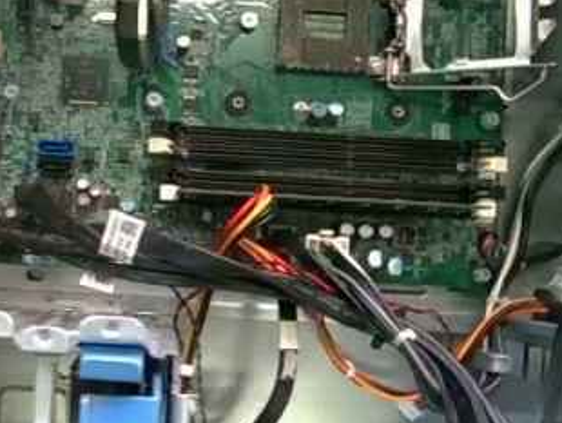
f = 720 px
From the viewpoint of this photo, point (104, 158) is 32.8 centimeters away.
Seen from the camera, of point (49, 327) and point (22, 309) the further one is point (22, 309).
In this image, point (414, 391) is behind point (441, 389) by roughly 8.5 centimeters.
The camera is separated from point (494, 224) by 35.7 centimeters.
